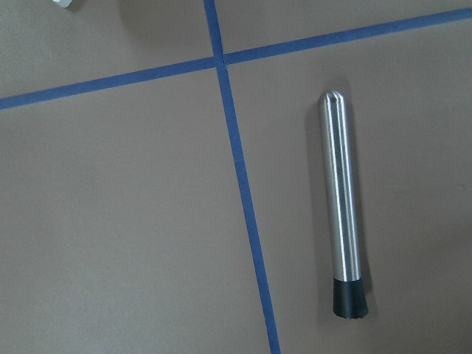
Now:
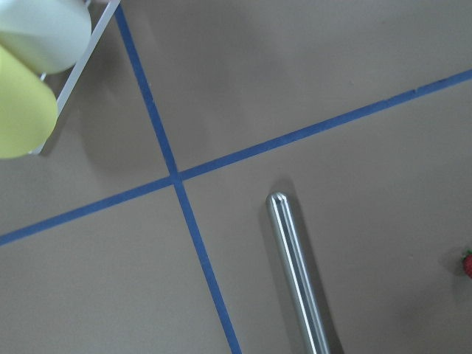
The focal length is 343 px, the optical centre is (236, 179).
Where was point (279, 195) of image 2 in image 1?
[335, 93]
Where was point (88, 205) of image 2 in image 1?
[116, 76]
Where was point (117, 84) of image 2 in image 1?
out of view
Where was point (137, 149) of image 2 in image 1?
[181, 19]
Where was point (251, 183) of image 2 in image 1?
[303, 78]
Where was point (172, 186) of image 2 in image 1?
[214, 69]
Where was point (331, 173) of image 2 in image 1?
[394, 81]
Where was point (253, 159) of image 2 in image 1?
[310, 52]
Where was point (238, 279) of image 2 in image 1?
[272, 184]
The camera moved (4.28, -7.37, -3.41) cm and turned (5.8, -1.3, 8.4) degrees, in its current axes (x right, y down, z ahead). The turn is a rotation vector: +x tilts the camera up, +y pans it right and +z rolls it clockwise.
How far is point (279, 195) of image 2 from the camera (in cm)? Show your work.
Same point in image 1: (335, 93)
Lens distortion: small
Corrected for the turn = (335, 93) rotated by (-5.8, 1.3, -8.4) degrees = (330, 115)
Disparity in y = 115 - 195 = -80 px
Pixels from centre = 115 - 179 = -64 px
Depth = (focal length × move down - pixels from centre × move ahead) / disparity = (343 × (-7.37) - (-64) × (-3.41)) / (-80) = (-2527.91 - 218.24) / (-80) = -2746.15 / (-80) = 34.3 cm
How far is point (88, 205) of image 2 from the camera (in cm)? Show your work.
Same point in image 1: (116, 76)
Lens distortion: small
Corrected for the turn = (116, 76) rotated by (-5.8, 1.3, -8.4) degrees = (116, 131)
Disparity in y = 131 - 205 = -74 px
Pixels from centre = 131 - 179 = -48 px
Depth = (focal length × move down - pixels from centre × move ahead) / disparity = (343 × (-7.37) - (-48) × (-3.41)) / (-74) = (-2527.91 - 163.68) / (-74) = -2691.59 / (-74) = 36.4 cm
